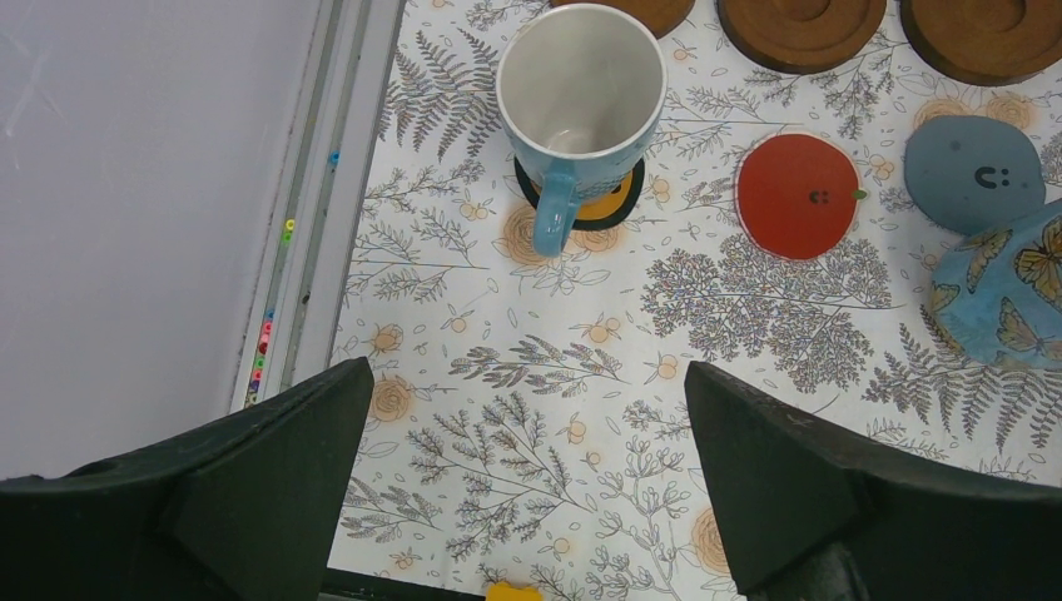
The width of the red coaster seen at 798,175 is 7.7 cm.
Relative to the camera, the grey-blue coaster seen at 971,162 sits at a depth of 34.6 cm.
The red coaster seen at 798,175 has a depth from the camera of 35.1 cm.
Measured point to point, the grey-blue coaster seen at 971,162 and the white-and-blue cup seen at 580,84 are 26.1 cm apart.
